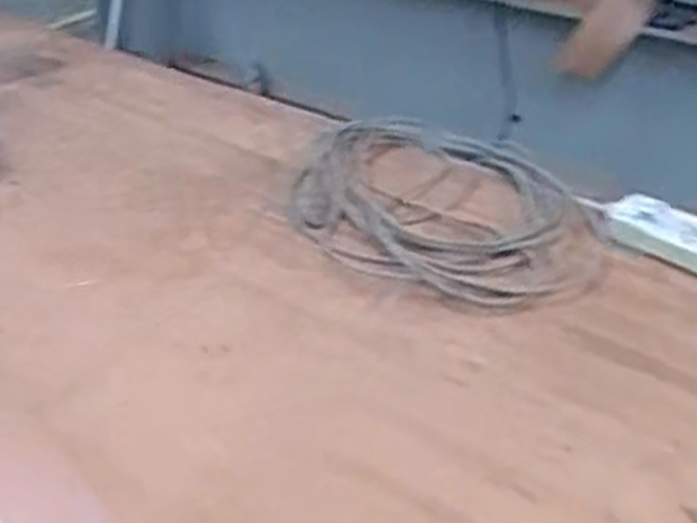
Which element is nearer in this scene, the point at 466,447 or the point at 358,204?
the point at 466,447

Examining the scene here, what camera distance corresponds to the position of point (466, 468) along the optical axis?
78.7 cm

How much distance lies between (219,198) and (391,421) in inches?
16.98

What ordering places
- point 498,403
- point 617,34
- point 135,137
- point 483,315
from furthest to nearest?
point 617,34
point 135,137
point 483,315
point 498,403

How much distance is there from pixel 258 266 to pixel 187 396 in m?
0.237

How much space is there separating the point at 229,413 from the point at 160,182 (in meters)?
0.438

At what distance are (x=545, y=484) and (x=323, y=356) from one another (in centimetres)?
25.4

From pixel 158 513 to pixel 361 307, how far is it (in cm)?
36.6

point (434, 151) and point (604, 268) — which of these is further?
point (434, 151)

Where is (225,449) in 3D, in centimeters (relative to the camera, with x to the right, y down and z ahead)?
(-11.1, 16.9, 80.1)

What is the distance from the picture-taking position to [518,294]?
1020 millimetres

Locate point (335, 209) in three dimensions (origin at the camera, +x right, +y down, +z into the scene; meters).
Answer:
(-0.017, -0.063, 1.103)

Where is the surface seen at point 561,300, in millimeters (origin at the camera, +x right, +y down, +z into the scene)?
(230, 42, 1015)

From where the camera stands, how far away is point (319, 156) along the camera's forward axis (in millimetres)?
1202

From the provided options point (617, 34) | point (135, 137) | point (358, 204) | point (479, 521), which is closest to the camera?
point (479, 521)

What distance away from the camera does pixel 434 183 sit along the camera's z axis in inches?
47.46

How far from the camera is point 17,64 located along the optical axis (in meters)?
1.478

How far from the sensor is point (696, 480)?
2.666 ft

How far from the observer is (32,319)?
0.918 metres

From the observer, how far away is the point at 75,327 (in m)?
0.917

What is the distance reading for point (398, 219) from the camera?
1102 millimetres

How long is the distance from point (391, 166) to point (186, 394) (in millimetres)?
502
